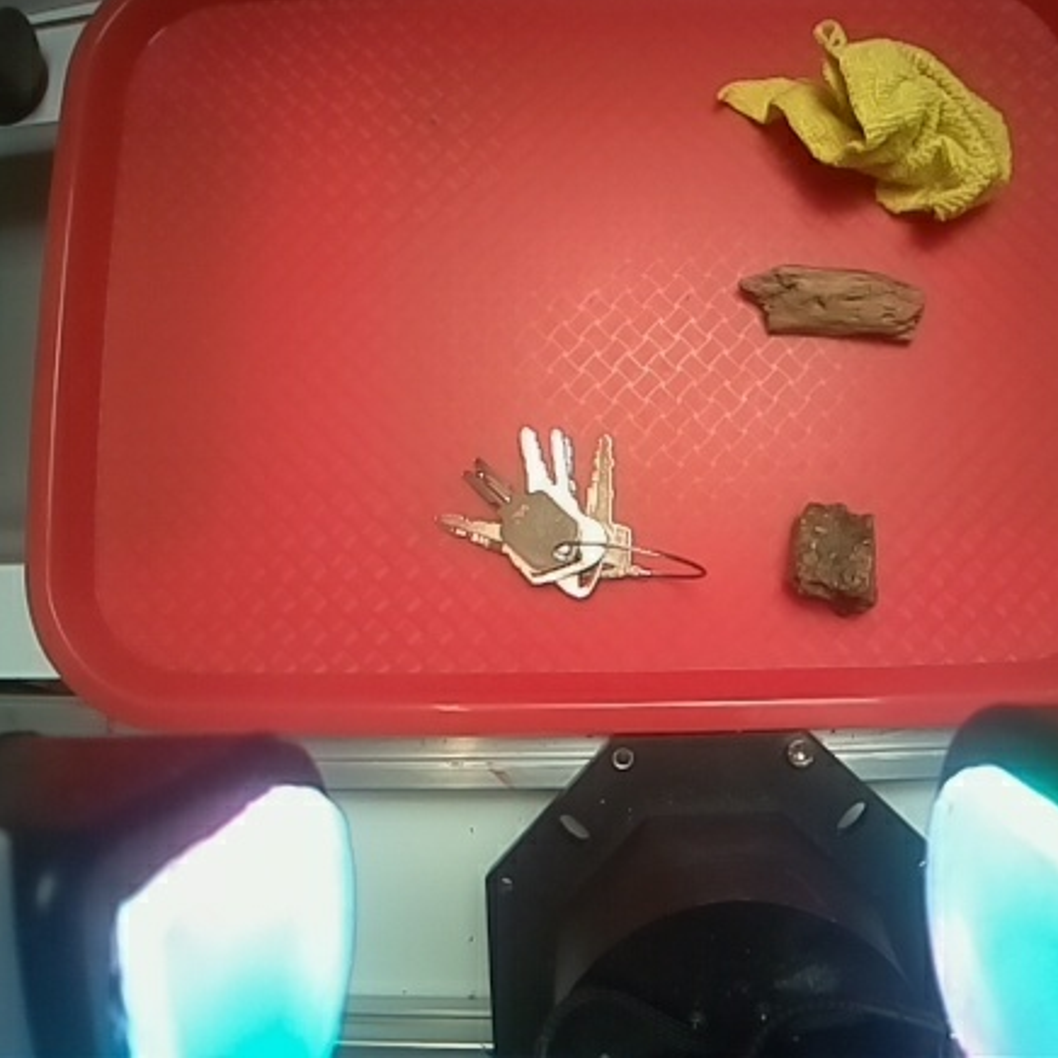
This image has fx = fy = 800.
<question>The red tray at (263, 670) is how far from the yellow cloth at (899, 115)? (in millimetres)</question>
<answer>297 mm</answer>
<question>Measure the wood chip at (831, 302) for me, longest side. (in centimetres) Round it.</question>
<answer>7 cm</answer>
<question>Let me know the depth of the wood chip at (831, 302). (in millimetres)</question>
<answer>295 mm</answer>
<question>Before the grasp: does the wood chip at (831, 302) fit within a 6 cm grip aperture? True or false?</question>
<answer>true</answer>
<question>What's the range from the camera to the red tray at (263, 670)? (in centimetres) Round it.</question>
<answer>29 cm</answer>
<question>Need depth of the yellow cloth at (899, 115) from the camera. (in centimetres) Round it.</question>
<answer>27 cm</answer>
